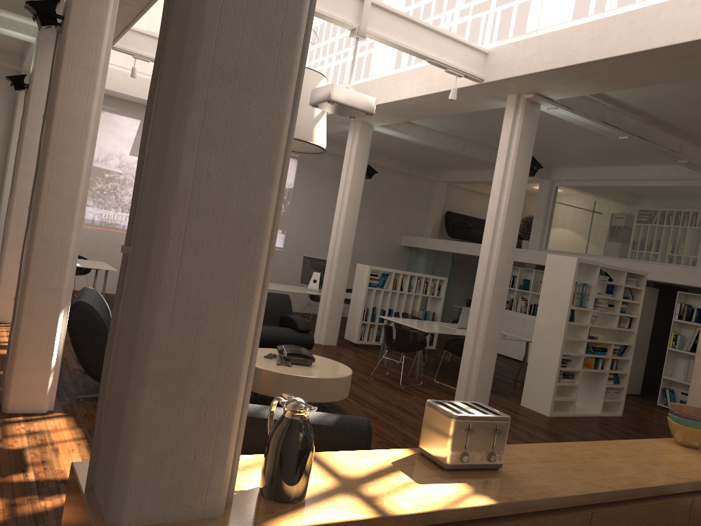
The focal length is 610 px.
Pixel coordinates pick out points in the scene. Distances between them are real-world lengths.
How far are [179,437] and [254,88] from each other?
4.02 ft

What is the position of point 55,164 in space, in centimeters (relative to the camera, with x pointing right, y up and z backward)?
(-295, 98, -606)

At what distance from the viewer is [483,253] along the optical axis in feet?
31.3

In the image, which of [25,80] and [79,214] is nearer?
[79,214]

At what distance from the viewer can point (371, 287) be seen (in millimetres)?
13903

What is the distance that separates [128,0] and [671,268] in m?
11.3

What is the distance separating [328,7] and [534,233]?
11.1 metres

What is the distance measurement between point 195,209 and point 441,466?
191cm

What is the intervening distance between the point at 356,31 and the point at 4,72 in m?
10.4

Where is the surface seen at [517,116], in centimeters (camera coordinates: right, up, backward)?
(258, 226, -940)

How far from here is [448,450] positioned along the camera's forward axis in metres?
3.08

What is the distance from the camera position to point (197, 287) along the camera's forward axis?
2.05m

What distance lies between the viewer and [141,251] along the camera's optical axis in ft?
6.90

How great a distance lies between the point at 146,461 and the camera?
2027 millimetres

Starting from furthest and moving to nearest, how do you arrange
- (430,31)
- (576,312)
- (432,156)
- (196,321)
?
(432,156), (576,312), (430,31), (196,321)

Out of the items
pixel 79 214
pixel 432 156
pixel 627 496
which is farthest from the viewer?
pixel 432 156

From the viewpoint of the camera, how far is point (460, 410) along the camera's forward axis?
10.5 feet

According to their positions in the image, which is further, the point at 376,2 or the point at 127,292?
the point at 376,2

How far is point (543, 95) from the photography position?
922 centimetres

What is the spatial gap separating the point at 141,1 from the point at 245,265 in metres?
7.36

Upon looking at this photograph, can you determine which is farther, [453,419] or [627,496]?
[627,496]

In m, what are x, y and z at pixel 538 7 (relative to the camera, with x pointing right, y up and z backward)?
(3.03, 4.13, -9.80)

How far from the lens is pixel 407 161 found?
19.8 meters
